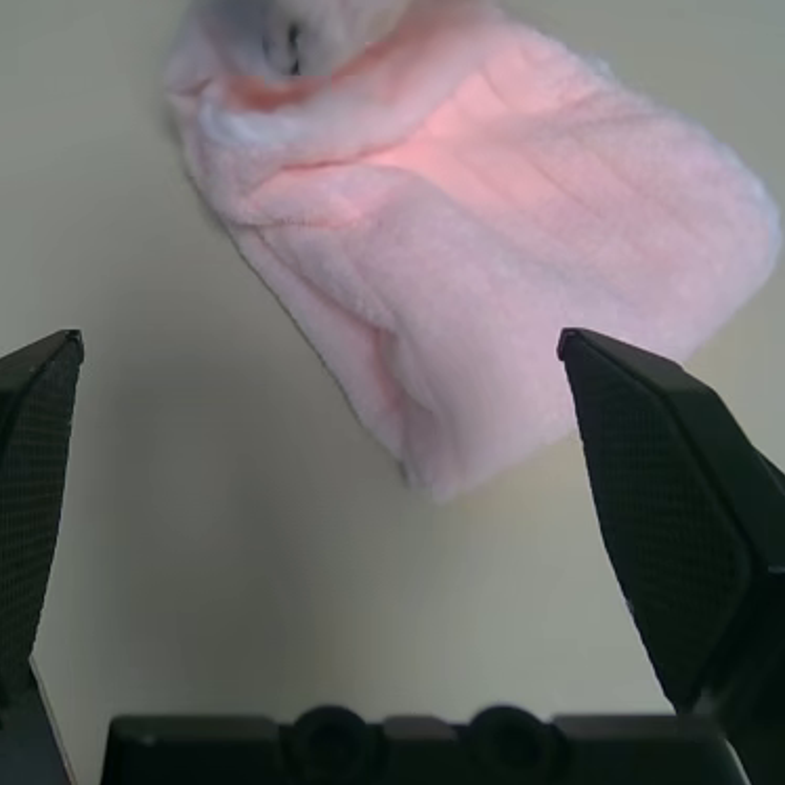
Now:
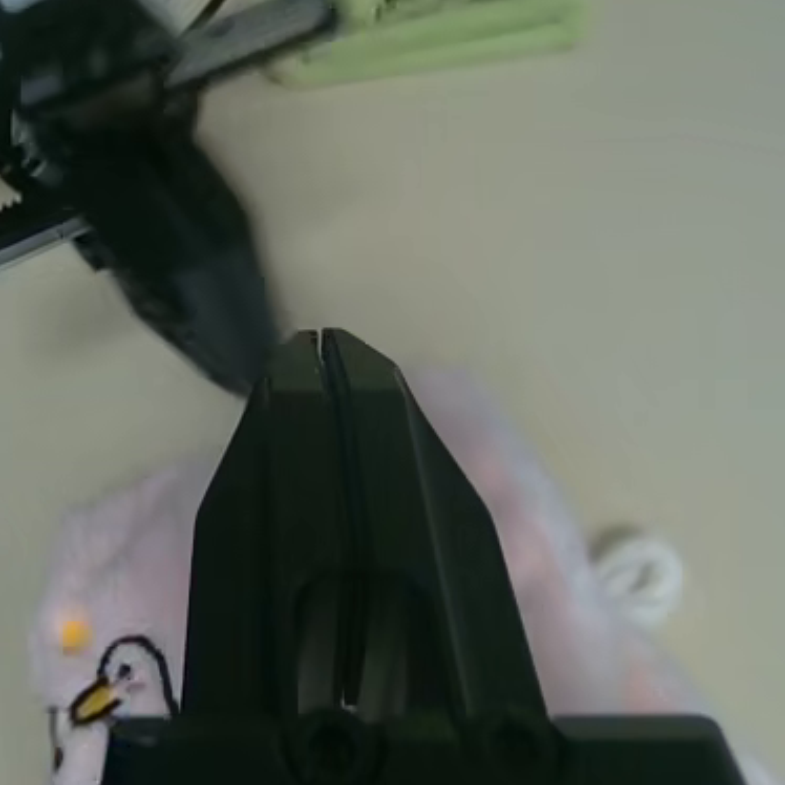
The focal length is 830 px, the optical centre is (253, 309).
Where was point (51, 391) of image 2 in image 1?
[84, 45]
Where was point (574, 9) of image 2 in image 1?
out of view
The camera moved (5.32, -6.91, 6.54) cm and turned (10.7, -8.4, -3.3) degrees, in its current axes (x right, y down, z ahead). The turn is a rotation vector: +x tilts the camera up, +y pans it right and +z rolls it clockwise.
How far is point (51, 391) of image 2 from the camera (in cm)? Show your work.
Match in image 1: (84, 45)
Lens distortion: small
Without the rotation = (84, 45) rotated by (-10.7, 8.4, 3.3) degrees = (223, 206)
Disparity in y = 206 - 391 = -185 px
Pixels from centre = 206 - 309 = -103 px
Depth = (focal length * move down - pixels from centre * move ahead) / disparity = (830 * (-6.91) - (-103) * 6.54) / (-185) = (-5735.3 - (-673.62)) / (-185) = -5061.68 / (-185) = 27.4 cm
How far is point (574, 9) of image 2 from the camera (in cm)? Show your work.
Match in image 1: out of view, so can't triangulate
Depth by eye: about 36.8 cm
